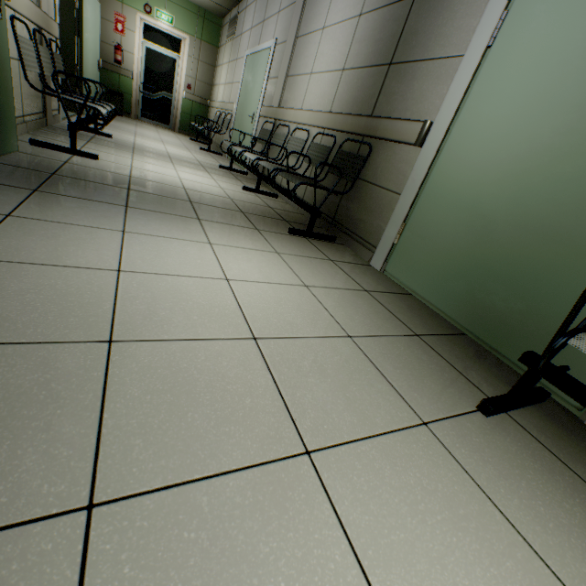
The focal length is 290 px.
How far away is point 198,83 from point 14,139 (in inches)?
340

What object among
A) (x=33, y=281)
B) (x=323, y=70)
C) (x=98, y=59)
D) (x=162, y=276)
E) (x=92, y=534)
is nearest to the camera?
(x=92, y=534)

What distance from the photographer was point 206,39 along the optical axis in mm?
8602

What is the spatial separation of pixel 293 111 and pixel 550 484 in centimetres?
464

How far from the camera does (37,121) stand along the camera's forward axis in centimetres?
339

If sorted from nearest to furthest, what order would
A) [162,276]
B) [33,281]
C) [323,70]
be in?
[33,281] < [162,276] < [323,70]

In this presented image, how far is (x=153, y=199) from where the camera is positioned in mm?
2436

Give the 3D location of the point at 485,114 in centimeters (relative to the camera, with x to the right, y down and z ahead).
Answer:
(124, -114, 188)

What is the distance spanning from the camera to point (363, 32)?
303 cm

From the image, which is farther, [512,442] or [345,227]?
[345,227]

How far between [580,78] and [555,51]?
240 millimetres

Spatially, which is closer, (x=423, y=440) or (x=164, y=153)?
(x=423, y=440)

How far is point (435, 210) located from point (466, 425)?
5.13 ft

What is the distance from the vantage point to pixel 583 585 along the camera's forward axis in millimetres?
725

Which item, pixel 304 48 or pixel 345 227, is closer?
pixel 345 227

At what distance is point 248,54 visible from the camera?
6.16m

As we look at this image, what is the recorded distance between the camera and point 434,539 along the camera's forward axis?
712 millimetres

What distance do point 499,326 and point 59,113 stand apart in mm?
6105

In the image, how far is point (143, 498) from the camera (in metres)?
0.61

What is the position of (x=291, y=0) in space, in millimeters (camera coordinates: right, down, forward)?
(-21, -4551, 4559)

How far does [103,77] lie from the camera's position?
8.16 m

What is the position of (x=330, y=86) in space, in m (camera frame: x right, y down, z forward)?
(0.45, -2.45, 3.48)

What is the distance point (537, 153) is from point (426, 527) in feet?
6.30
